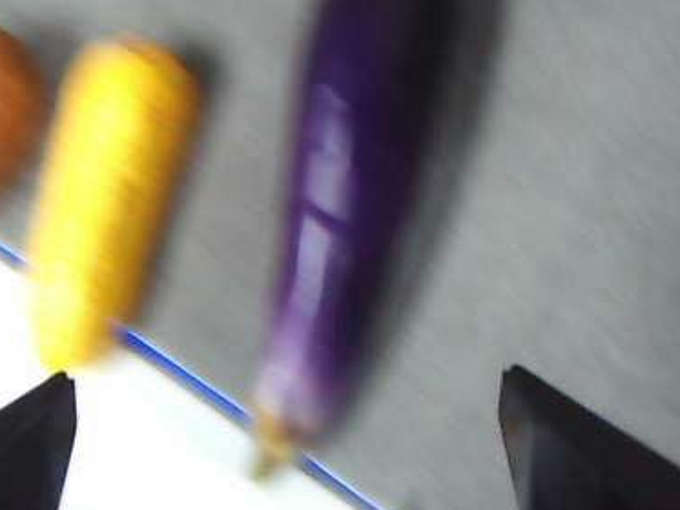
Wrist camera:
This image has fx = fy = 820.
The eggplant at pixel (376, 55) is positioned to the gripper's right.
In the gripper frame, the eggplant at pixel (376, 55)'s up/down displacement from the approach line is 2.2 centimetres up.
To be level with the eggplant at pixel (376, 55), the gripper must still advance 14.7 centimetres.
